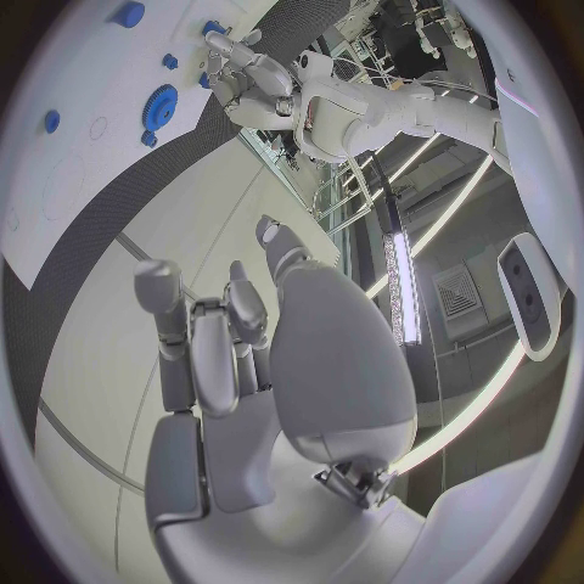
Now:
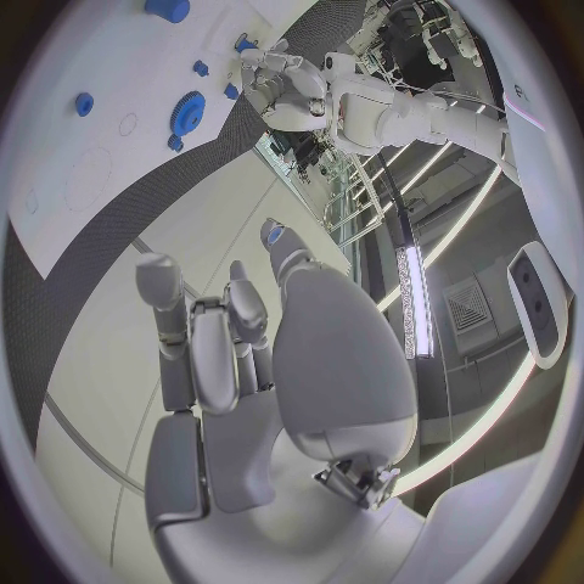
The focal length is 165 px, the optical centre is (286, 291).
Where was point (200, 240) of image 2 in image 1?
[186, 232]
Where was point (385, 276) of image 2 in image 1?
[375, 265]
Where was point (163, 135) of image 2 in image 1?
[136, 132]
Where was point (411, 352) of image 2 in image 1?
[399, 339]
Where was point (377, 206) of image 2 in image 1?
[366, 193]
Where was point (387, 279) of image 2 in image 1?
[377, 267]
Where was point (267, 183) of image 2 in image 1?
[253, 171]
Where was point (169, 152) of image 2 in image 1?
[143, 148]
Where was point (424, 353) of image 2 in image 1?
[412, 340]
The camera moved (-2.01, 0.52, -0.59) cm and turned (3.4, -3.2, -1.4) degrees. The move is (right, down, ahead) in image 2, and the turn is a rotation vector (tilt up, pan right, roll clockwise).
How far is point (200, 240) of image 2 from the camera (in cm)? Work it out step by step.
Same point in image 1: (186, 232)
Lens distortion: too large to triangulate
Depth ~ 101.8 cm
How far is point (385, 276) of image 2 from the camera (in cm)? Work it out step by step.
Same point in image 1: (375, 265)
Lens distortion: too large to triangulate
Depth ~ 258.4 cm
